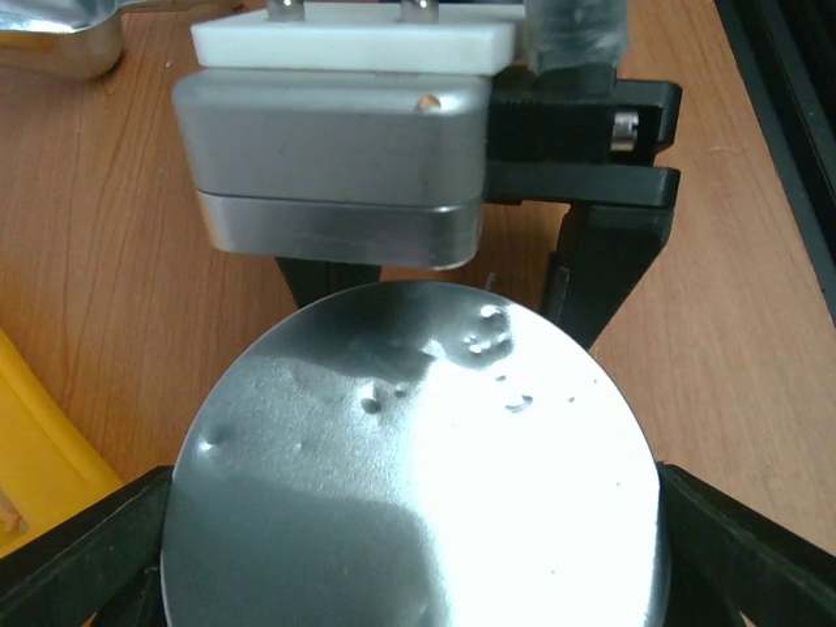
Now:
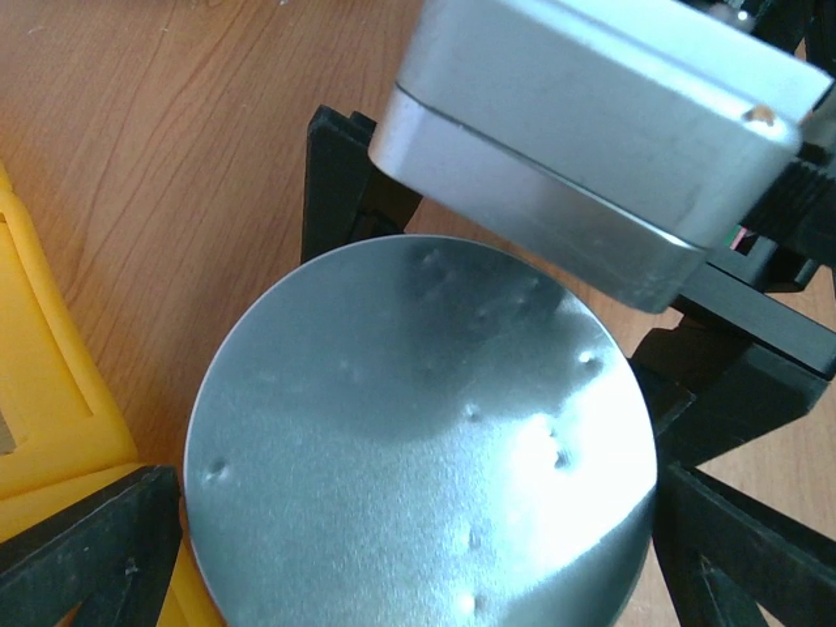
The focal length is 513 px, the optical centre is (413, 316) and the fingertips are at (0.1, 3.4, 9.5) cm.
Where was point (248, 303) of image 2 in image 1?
[209, 346]
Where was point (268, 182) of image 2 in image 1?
[197, 231]
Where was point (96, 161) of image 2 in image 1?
[56, 267]
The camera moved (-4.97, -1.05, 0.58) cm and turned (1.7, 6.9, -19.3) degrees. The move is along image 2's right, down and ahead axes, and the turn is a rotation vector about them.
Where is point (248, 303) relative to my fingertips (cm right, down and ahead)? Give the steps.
Same point in image 1: (209, 346)
Lens distortion: small
Without the rotation = (209, 346) rotated by (-1.7, -6.9, 19.3) degrees = (134, 279)
Shift in x = 134 - 248 = -114 px
Pixels from centre = 134 - 413 = -279 px
Depth = (focal length * move right - pixels from centre * move ahead) / shift = (513 * (-4.97) - (-279) * 0.58) / (-114) = (-2549.61 - (-161.82)) / (-114) = -2387.79 / (-114) = 20.9 cm
Right of the camera = (x - centre x) * depth / focal length = (248 - 413) * 20.9 / 513 = -6.7 cm
Down from the camera = (y - centre y) * depth / focal length = (303 - 316) * 20.9 / 513 = -0.5 cm
Offset = (right, down, depth) - fingertips = (-6.7, -0.5, 20.9) - (0.1, 3.4, 9.5) = (-6.8, -3.9, 11.4) cm
Is that point where the fingertips would close? no
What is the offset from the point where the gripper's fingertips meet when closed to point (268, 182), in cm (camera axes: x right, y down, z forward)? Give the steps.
Same point in image 1: (197, 231)
Lens distortion: small
Without the rotation = (197, 231) rotated by (-1.7, -6.9, 19.3) degrees = (164, 162)
Shift in x = 164 - 268 = -104 px
Pixels from centre = 164 - 413 = -249 px
Depth = (focal length * move right - pixels from centre * move ahead) / shift = (513 * (-4.97) - (-249) * 0.58) / (-104) = (-2549.61 - (-144.42)) / (-104) = -2405.19 / (-104) = 23.1 cm
Right of the camera = (x - centre x) * depth / focal length = (268 - 413) * 23.1 / 513 = -6.5 cm
Down from the camera = (y - centre y) * depth / focal length = (182 - 316) * 23.1 / 513 = -6.0 cm
Offset = (right, down, depth) - fingertips = (-6.5, -6.0, 23.1) - (0.1, 3.4, 9.5) = (-6.6, -9.4, 13.6) cm
Is that point where the fingertips would close? no
